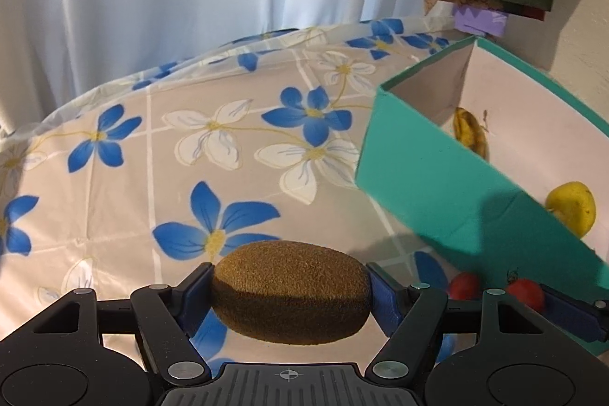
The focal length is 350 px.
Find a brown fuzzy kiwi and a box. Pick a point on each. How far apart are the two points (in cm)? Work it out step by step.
Brown fuzzy kiwi: pixel (280, 290), depth ≈ 12.3 cm
Box: pixel (481, 213), depth ≈ 22.2 cm
Offset across the image ≈ 14.3 cm
Depth offset = 22.2 - 12.3 = 9.9 cm
Distance = sqrt(offset across the image^2 + depth offset^2) = sqrt(14.3^2 + 9.9^2) = 17.4 cm
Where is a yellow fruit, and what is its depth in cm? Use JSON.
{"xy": [468, 131], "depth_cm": 33.8}
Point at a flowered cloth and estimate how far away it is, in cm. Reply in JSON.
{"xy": [176, 165], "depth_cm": 33.8}
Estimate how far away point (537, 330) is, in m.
0.07
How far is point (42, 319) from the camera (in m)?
0.07
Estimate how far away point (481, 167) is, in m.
0.20
